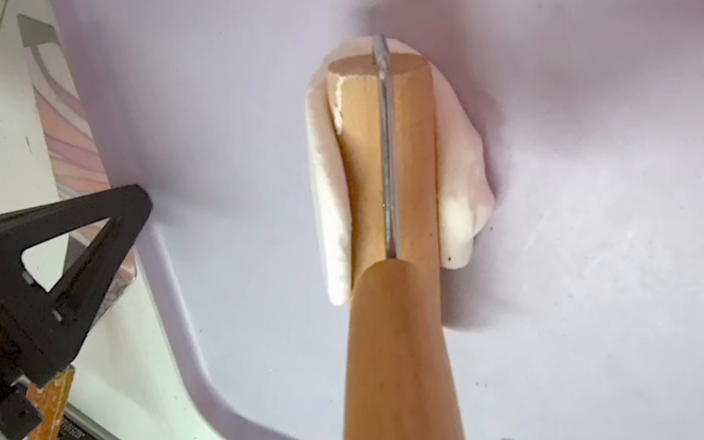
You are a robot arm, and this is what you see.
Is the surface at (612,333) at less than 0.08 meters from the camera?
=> No
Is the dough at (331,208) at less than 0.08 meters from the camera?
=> No
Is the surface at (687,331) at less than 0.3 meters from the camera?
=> Yes
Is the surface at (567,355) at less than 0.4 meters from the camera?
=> Yes
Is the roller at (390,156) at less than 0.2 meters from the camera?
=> Yes
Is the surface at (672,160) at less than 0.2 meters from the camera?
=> Yes
